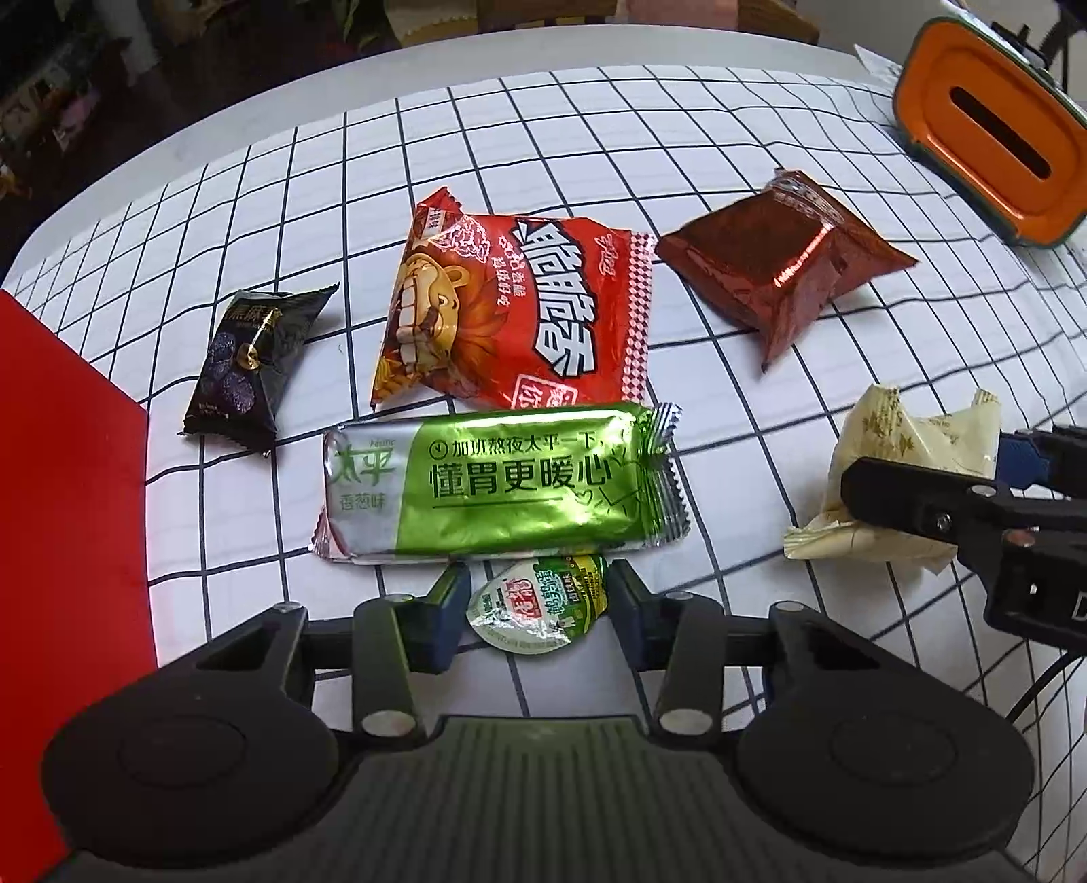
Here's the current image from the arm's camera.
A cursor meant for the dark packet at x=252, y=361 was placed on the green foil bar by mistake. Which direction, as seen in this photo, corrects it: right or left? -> left
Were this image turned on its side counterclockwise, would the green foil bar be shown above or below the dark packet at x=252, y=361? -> above
